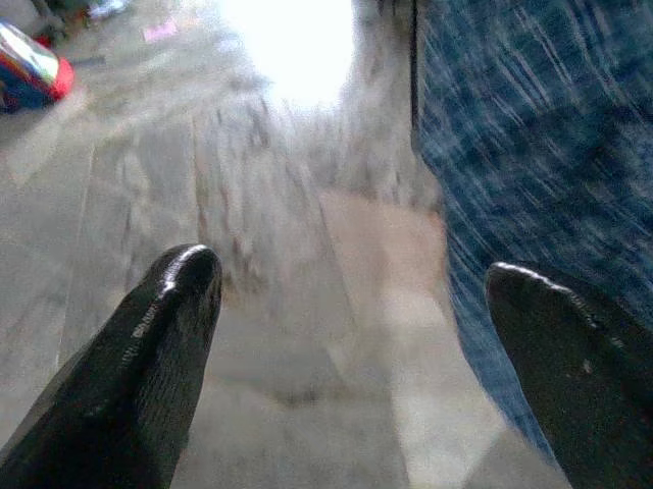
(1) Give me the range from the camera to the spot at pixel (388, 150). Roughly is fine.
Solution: Estimated at 110 centimetres.
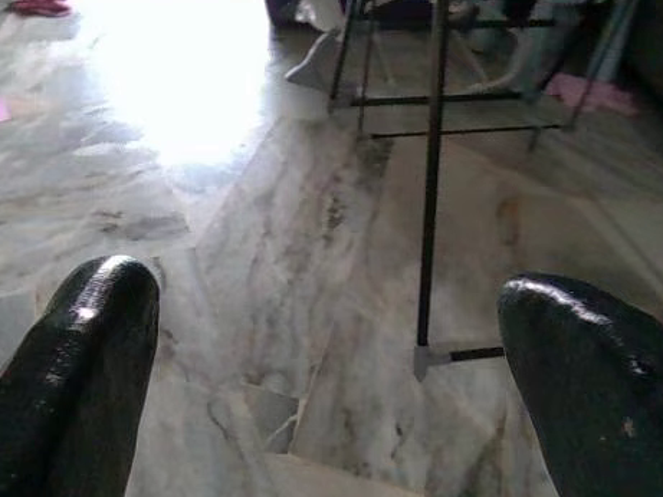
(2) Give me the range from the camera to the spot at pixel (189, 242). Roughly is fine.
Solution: Estimated at 112 centimetres.
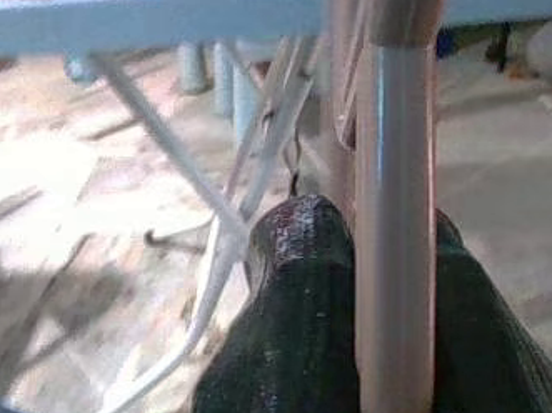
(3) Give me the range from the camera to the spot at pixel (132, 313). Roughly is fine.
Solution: Estimated at 127 centimetres.
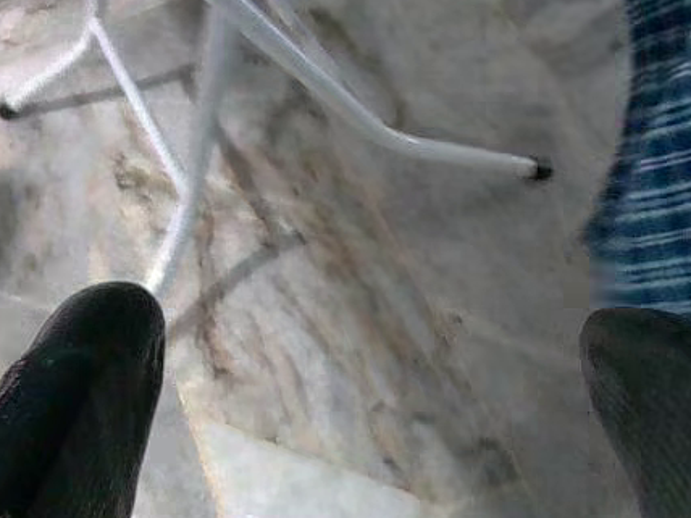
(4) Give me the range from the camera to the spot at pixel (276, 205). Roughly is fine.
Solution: Estimated at 85 centimetres.
